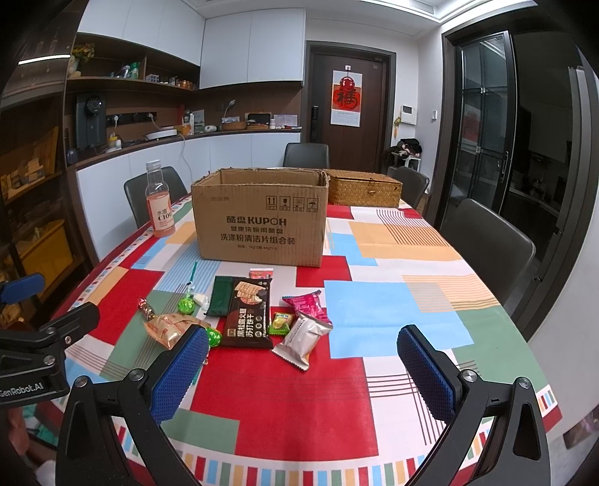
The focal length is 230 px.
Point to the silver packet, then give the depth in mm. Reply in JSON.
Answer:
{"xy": [305, 336], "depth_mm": 246}

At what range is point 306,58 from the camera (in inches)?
61.94

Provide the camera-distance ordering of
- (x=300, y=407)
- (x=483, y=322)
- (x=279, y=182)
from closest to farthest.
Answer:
1. (x=300, y=407)
2. (x=483, y=322)
3. (x=279, y=182)

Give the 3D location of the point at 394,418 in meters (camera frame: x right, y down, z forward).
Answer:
(0.095, 0.167, 0.183)

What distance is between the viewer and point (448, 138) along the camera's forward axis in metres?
1.526

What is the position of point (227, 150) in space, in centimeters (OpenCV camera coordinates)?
(-72.7, -104.2, 198.9)

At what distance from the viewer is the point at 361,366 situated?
0.244 meters

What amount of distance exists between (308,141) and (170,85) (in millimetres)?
1563

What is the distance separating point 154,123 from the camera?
4.828ft

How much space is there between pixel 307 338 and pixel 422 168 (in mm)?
2337

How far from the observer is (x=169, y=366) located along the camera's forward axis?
0.228 feet

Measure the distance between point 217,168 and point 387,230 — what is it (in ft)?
6.622

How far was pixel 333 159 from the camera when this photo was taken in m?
2.492

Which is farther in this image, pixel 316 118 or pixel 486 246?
pixel 316 118

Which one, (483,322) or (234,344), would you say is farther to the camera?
(483,322)

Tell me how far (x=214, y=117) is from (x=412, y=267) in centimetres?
252.1

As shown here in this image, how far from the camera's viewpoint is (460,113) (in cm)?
131.3

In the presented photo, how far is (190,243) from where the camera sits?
483 mm
